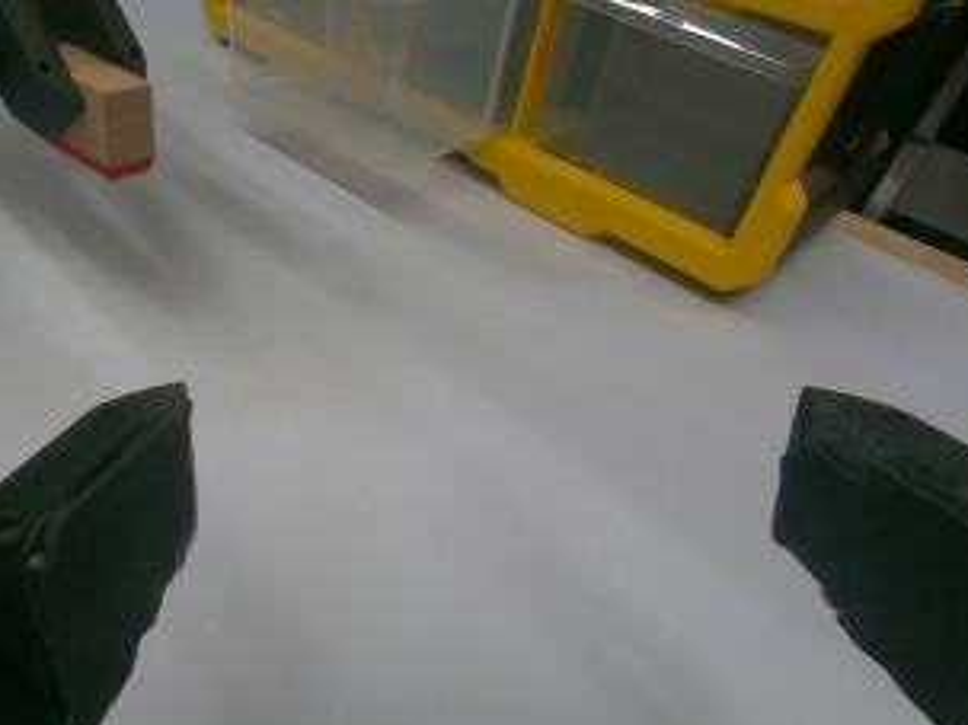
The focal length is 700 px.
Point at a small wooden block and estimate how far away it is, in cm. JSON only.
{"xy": [113, 138], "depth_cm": 18.0}
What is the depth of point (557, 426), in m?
0.23
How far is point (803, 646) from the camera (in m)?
0.17
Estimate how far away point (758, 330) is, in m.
0.29
